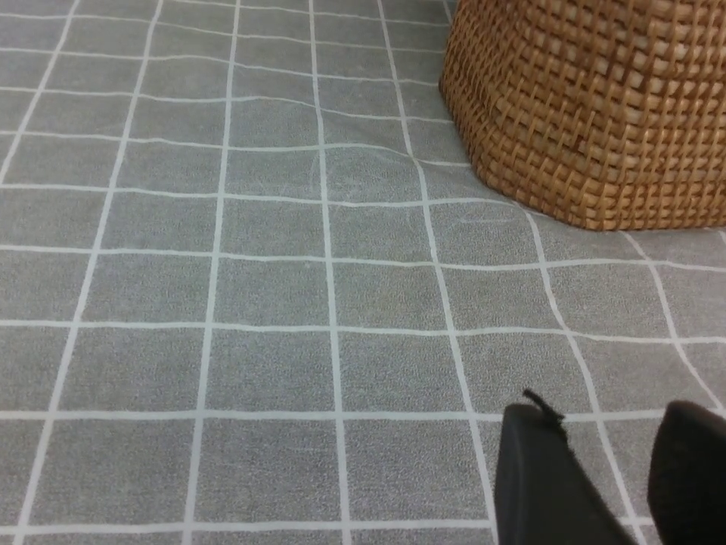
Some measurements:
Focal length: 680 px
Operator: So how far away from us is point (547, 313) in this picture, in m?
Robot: 0.285 m
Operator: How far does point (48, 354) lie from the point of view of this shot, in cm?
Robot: 23.5 cm
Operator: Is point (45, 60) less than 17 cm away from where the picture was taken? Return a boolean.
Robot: false
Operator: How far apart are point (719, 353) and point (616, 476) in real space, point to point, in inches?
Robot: 3.3 in
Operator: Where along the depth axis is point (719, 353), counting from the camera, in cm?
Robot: 28.3 cm
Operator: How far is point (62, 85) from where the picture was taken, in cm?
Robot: 35.6 cm
